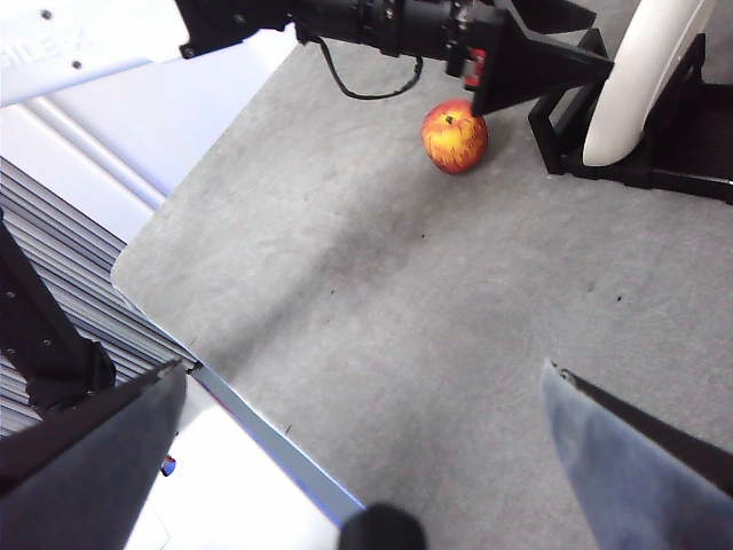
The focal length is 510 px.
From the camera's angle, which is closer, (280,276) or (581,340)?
(581,340)

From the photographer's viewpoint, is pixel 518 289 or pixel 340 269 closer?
pixel 518 289

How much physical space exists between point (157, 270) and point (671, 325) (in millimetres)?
696

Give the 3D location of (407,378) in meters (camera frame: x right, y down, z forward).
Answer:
(0.029, 0.097, 0.477)

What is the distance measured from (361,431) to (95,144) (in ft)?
4.040

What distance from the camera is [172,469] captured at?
1.844 feet

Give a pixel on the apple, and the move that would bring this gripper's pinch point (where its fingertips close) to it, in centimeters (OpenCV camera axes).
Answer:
(455, 138), offset (8.3, -16.7, 40.4)

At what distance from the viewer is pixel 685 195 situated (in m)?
0.436

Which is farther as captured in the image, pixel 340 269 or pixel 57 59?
pixel 340 269

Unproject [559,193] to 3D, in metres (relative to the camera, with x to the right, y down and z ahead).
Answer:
(0.178, -0.078, 0.501)

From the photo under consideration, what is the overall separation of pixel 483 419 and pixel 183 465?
1.100 feet

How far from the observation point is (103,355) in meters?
0.543

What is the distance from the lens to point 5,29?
0.290 metres

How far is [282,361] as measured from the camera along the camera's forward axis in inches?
22.36

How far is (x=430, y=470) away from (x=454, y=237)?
0.232m

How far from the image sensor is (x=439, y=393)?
17.78 inches

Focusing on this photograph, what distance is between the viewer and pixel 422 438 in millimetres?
439

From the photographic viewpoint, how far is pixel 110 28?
0.302m
